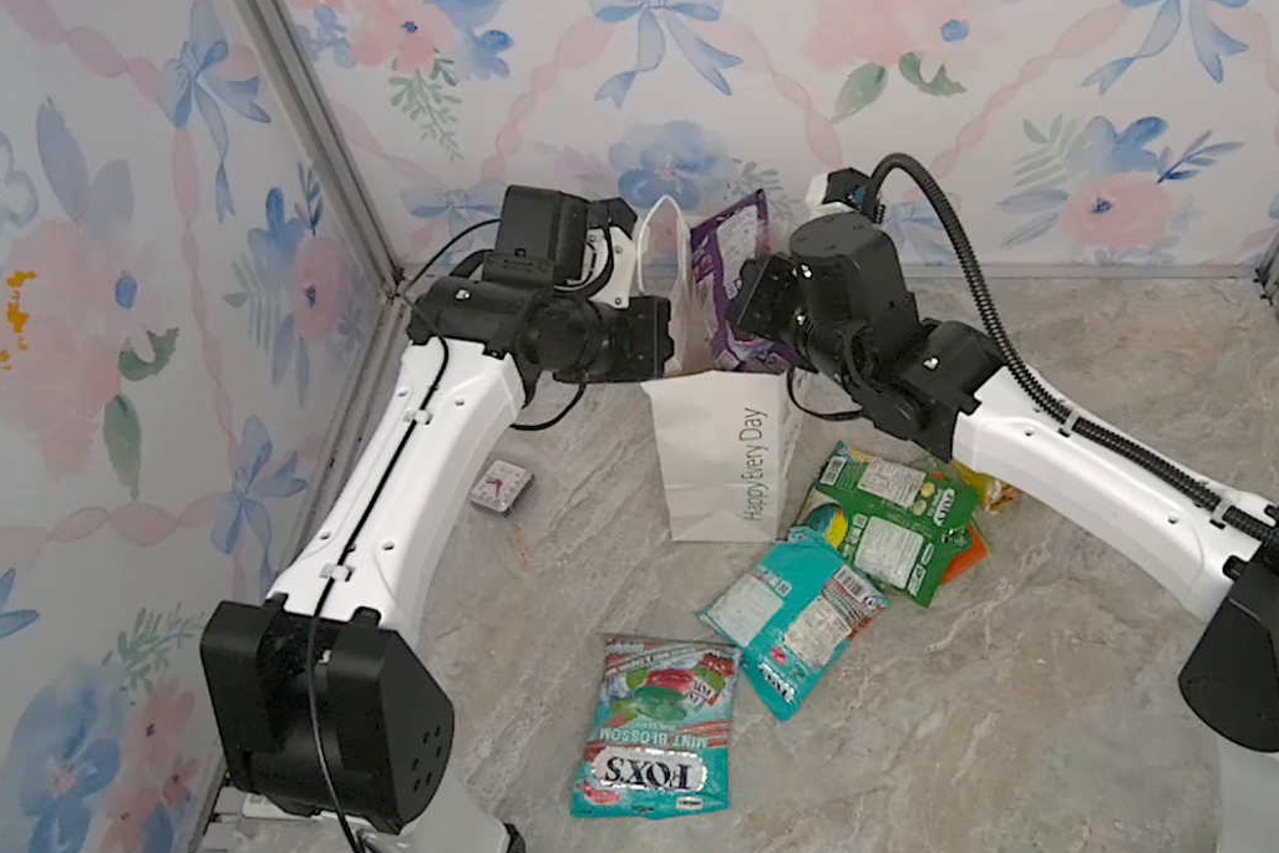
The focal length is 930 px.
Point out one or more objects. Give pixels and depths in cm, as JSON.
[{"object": "green red Fox's bag", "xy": [661, 741], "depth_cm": 83.1}, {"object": "orange green snack bag", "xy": [978, 552], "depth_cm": 95.3}, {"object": "small white alarm clock", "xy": [504, 485], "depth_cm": 99.8}, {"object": "teal candy bag", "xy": [801, 612], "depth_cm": 89.5}, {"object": "green Fox's candy bag", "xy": [903, 522], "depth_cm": 94.6}]
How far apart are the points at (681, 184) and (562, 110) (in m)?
0.17
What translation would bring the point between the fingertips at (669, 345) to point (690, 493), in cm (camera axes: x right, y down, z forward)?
1.2, 14.2, 7.2
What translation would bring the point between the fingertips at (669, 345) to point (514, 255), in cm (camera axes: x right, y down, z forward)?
-8.1, -5.6, -20.3
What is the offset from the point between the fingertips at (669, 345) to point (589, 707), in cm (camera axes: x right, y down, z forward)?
-7.8, 33.7, 3.4
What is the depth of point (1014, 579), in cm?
96.1
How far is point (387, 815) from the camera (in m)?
0.46
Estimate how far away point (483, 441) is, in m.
0.55
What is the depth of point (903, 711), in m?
0.87
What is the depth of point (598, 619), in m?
0.93
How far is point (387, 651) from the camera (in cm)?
42.9
